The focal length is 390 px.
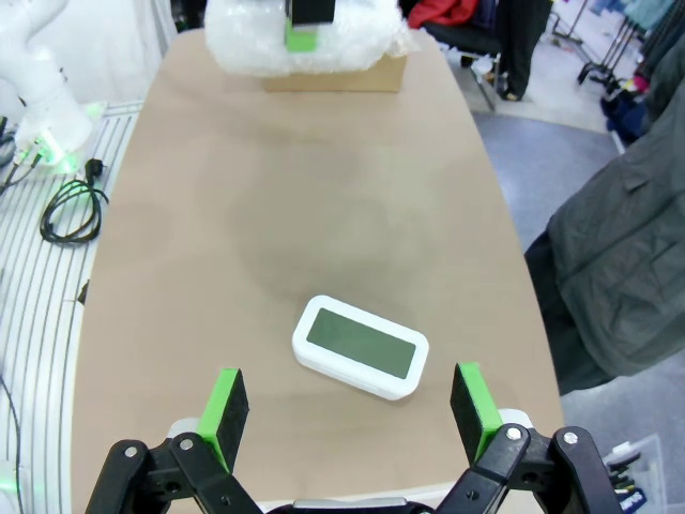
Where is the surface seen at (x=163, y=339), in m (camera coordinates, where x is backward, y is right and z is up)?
(-0.418, -0.210, -0.088)

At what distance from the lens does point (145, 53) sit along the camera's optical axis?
1.548 metres

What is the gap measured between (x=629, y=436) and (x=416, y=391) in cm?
159.6

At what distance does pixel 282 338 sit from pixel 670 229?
524 mm

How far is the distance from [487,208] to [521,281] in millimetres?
124

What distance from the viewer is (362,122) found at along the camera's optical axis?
2.021 feet

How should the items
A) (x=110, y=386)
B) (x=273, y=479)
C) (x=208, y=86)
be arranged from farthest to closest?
1. (x=208, y=86)
2. (x=110, y=386)
3. (x=273, y=479)

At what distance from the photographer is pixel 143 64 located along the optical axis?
5.165 ft

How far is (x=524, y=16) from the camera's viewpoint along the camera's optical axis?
1.703 meters

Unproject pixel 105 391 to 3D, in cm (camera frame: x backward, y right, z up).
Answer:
(-37.9, -27.6, -14.8)

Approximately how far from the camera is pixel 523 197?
1.825m

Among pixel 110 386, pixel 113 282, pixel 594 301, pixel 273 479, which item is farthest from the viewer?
pixel 594 301

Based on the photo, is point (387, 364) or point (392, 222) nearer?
point (387, 364)

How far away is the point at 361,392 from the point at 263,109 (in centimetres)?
47.3

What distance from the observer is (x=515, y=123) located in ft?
6.954

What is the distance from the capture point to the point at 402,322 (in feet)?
1.494

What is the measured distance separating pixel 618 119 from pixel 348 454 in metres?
3.011

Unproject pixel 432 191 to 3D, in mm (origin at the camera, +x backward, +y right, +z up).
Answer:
(-558, 133, 108)

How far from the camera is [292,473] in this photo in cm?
36.2

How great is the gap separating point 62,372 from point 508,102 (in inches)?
102.72

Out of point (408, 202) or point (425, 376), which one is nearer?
point (425, 376)

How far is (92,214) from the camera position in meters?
0.627

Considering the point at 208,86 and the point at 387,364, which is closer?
the point at 387,364
